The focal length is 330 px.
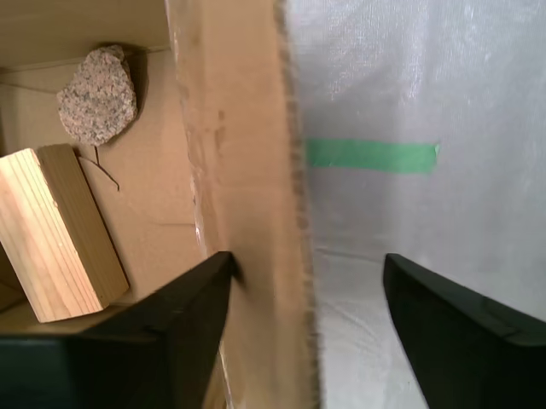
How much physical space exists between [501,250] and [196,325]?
8.23 inches

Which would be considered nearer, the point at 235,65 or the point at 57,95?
the point at 235,65

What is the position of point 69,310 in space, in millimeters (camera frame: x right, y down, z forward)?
(-148, 75, 235)

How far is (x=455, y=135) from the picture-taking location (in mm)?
200

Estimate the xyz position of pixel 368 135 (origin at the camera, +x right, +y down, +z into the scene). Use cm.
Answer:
(5.8, -4.5, 21.0)

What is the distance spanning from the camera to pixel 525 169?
0.641 ft

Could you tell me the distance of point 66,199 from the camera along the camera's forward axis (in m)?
0.23

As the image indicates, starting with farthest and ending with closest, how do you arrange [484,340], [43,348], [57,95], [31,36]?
1. [57,95]
2. [31,36]
3. [484,340]
4. [43,348]

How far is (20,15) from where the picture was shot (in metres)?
0.16

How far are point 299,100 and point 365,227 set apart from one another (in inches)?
3.72

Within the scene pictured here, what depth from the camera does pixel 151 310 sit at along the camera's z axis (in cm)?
6.6

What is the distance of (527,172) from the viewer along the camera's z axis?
19.5 cm

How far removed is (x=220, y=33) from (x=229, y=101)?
0.02m

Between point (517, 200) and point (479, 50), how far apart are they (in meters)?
0.09

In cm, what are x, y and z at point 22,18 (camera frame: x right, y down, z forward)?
(-12.8, -9.4, 16.6)

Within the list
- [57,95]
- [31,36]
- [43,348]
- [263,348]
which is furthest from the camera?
[57,95]

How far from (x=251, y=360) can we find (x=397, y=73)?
0.18 meters

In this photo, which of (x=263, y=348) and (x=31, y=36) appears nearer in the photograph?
(x=263, y=348)

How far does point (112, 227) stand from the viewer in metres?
0.26

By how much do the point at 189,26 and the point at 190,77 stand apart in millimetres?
14

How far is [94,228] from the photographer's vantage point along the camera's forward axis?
24.3 cm

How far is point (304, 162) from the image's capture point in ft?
0.72

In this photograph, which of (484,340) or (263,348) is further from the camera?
(263,348)
